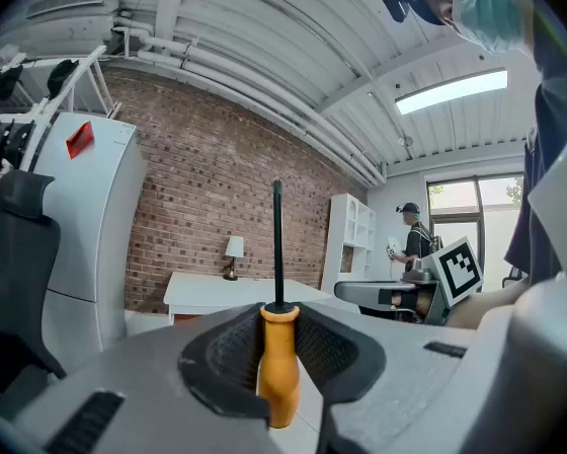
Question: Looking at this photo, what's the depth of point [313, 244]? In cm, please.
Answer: 204.1 cm from the camera.

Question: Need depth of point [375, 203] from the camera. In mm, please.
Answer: 2883 mm, roughly.

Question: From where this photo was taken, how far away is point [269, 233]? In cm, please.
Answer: It's about 164.6 cm away.

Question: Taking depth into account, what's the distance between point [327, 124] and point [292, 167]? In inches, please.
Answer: Around 27.3 in.

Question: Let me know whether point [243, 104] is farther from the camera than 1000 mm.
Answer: Yes

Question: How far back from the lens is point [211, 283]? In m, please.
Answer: 1.045 m or so.

